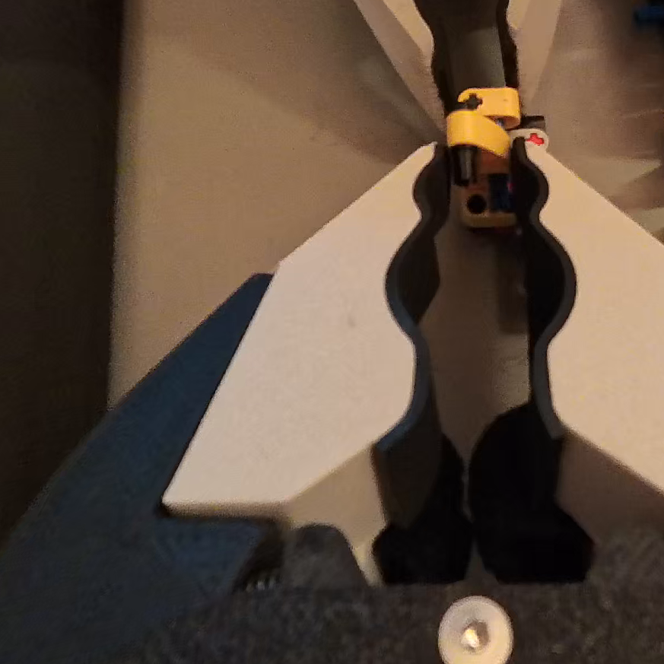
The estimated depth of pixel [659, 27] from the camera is 156 millimetres.
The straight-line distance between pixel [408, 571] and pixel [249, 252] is 87 millimetres.
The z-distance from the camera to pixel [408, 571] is 151 millimetres.
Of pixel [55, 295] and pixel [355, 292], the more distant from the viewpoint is pixel [55, 295].
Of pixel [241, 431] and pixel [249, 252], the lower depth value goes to pixel [241, 431].
